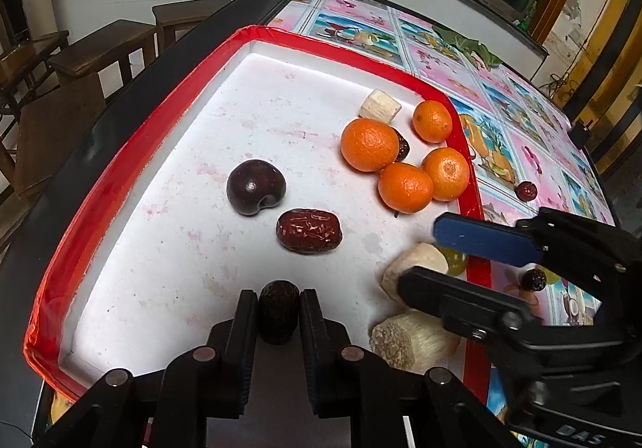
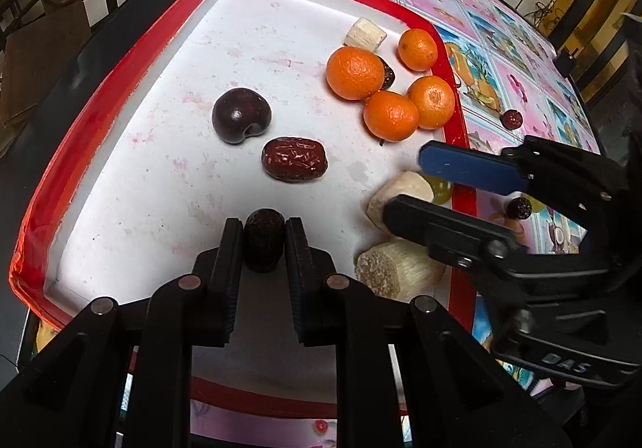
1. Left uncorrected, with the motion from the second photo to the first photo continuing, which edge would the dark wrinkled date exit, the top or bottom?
Bottom.
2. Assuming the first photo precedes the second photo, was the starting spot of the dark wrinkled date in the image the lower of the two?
Yes.
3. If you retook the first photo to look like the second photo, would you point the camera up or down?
Down.
